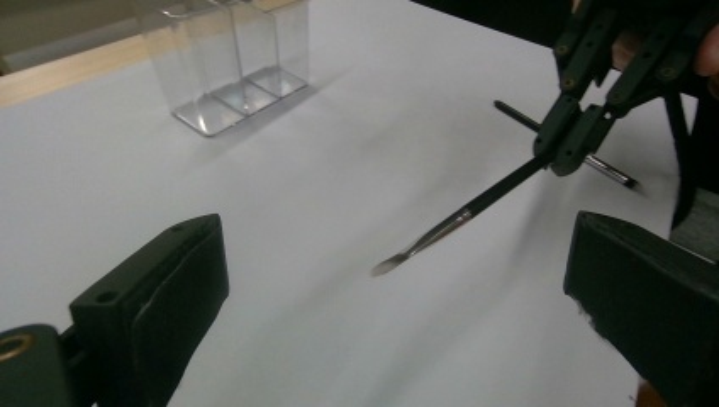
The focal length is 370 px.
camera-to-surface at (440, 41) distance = 0.477 m
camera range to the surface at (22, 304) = 0.204 m
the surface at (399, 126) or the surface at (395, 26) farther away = The surface at (395, 26)
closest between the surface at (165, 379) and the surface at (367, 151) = The surface at (165, 379)
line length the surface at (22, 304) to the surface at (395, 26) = 0.480 m
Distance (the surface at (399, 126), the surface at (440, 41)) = 0.201 m
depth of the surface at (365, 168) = 0.304 m
